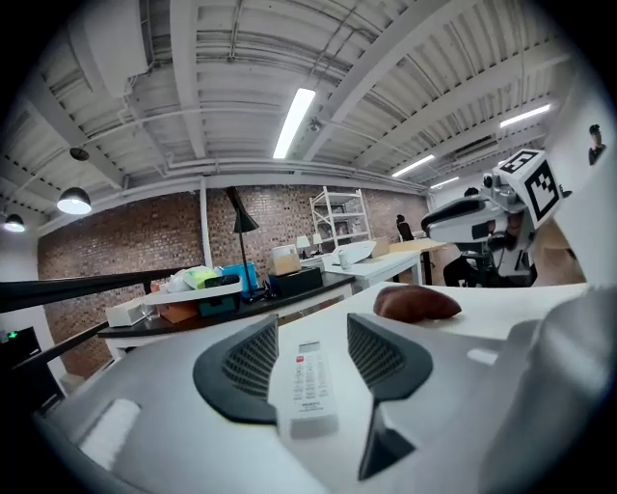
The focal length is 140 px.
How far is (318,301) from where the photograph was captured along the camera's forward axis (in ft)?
1.95

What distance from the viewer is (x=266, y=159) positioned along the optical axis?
2.34m

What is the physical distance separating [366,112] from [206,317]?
3130mm

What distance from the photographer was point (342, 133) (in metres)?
2.38

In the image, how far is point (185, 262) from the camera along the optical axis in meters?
2.04

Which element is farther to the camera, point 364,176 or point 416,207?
point 416,207

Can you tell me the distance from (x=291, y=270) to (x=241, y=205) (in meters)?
0.38

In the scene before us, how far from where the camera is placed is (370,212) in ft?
13.35

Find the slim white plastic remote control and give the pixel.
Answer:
[311, 381]

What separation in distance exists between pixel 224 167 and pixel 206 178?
50.1cm

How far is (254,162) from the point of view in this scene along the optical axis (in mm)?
2358

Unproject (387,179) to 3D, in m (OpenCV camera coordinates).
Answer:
(2.368, -2.021, 4.111)

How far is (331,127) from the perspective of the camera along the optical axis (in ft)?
6.08

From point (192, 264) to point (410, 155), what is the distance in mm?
5194

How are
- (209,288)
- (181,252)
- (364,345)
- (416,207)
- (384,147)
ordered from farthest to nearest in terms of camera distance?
1. (416,207)
2. (384,147)
3. (181,252)
4. (209,288)
5. (364,345)

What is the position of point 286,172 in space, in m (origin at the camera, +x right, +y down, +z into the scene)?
(-0.557, -1.581, 3.008)

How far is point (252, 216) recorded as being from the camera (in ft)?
8.64

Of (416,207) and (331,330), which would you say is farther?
(416,207)
